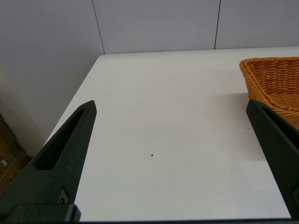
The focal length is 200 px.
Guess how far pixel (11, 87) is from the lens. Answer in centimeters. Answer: 92.1 cm.
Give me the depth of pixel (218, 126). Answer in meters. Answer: 0.411 m.
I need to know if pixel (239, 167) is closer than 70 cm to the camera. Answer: Yes.
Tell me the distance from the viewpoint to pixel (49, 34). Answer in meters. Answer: 0.721 m.
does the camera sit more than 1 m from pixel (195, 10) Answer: No.
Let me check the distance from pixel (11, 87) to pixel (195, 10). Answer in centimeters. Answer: 84.0 cm.
